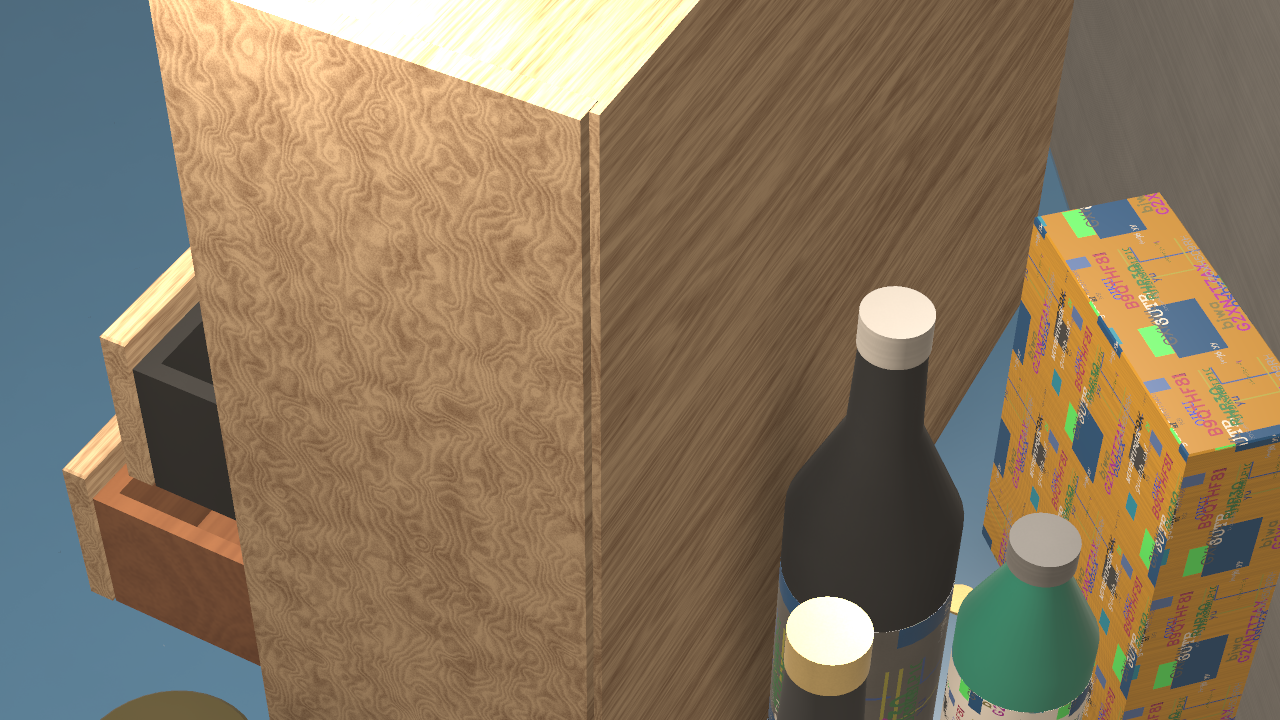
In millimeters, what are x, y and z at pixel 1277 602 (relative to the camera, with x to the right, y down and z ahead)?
(471, 179, 1739)

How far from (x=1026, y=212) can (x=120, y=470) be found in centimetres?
52.9

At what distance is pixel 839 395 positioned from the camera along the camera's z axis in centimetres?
106.1

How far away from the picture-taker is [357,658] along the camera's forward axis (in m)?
0.95

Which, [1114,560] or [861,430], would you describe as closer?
[861,430]

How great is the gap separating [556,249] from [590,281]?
0.02m

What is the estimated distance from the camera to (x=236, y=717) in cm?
101.8

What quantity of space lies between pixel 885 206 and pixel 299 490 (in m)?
0.29

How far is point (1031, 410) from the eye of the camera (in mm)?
1133

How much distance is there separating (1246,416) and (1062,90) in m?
1.36

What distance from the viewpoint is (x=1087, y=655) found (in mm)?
1004

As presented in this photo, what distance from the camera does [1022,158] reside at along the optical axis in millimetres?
1235

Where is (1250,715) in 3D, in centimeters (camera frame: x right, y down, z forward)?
(47.1, 27.4, 181.6)

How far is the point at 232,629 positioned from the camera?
1.03m

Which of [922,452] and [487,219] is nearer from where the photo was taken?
[487,219]

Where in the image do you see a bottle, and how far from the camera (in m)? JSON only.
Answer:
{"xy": [879, 515], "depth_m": 0.961}

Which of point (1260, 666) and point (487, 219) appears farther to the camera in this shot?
point (1260, 666)

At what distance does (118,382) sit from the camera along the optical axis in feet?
3.08
